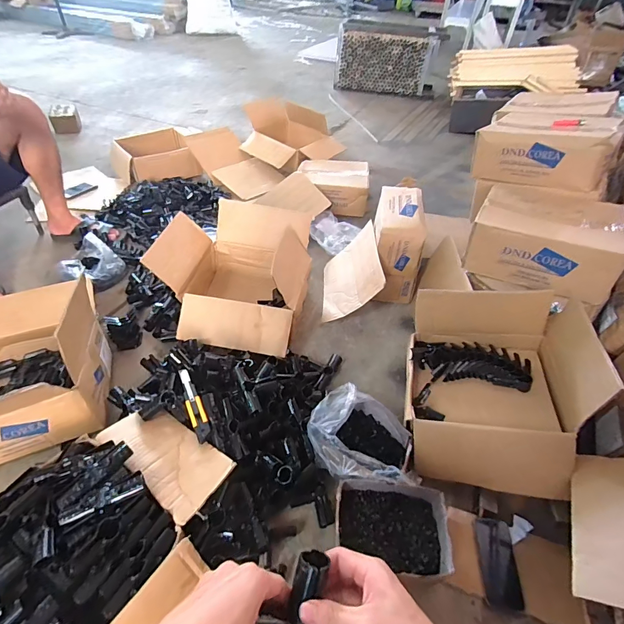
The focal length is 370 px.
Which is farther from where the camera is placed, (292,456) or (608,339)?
(608,339)

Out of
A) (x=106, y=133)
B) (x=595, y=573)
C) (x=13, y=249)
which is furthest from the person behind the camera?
(x=106, y=133)

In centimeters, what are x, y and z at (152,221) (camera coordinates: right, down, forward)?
(-66.5, -37.4, 151.0)

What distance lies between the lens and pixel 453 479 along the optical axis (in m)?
0.796

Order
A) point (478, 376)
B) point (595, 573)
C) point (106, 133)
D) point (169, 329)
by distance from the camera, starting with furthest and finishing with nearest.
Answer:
point (106, 133), point (169, 329), point (478, 376), point (595, 573)

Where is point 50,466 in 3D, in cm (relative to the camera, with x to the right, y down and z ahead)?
(-48.2, 28.4, 67.4)

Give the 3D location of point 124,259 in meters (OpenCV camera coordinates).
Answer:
(-0.684, -0.190, 1.323)

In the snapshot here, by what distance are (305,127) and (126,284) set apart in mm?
1524

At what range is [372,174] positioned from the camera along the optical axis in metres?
2.069

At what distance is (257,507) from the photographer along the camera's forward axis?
0.733 meters

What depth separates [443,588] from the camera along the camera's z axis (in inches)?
27.45

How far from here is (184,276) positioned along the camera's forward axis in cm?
105.9

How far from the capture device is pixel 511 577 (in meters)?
0.719

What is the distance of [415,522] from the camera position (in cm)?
73.1

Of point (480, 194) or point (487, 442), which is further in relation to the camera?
point (480, 194)

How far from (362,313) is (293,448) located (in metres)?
0.549

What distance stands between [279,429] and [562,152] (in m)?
1.011

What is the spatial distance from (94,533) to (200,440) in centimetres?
22.1

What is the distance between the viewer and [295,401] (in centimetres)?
84.7

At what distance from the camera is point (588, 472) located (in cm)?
68.8

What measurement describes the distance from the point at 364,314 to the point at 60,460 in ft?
2.862

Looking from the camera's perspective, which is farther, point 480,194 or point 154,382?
point 480,194

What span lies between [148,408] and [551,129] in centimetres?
136.8
